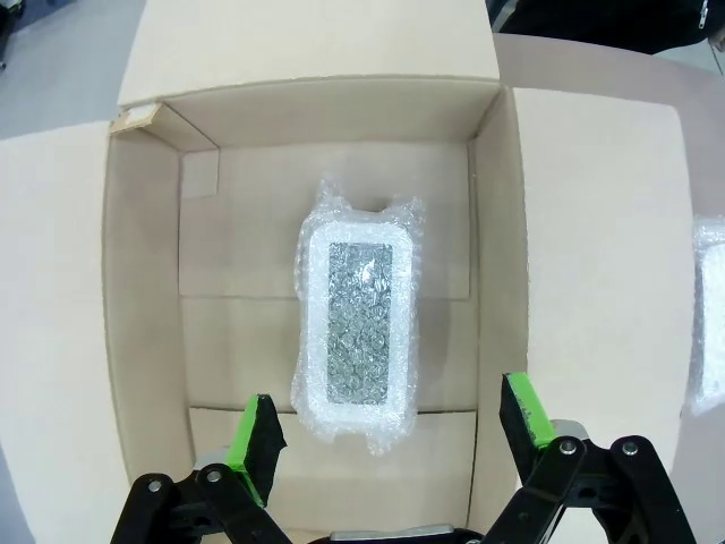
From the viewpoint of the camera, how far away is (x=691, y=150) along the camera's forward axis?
29.7cm

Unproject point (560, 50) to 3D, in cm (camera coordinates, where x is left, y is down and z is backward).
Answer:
(-18.0, -20.6, -30.2)

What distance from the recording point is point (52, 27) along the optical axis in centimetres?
123.1

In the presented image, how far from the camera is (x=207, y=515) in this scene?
0.09m

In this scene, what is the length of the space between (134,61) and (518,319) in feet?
0.96

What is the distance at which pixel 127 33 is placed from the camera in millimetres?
1210

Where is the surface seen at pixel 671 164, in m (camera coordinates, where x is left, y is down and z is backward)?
(-0.190, -0.069, -0.195)

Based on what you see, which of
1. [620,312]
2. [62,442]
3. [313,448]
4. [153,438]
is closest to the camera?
[620,312]

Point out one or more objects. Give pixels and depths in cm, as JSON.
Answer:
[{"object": "boxed wrapped clock", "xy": [360, 329], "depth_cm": 26.6}]

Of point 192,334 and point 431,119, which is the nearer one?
point 431,119

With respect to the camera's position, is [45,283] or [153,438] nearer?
[45,283]

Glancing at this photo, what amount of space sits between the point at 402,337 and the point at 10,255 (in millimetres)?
287

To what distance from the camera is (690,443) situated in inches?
12.02

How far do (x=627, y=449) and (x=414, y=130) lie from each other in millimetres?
254

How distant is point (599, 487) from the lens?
81 millimetres

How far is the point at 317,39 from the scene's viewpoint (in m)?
0.21

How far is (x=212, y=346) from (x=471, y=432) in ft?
0.74

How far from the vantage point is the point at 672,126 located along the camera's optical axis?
0.19 metres
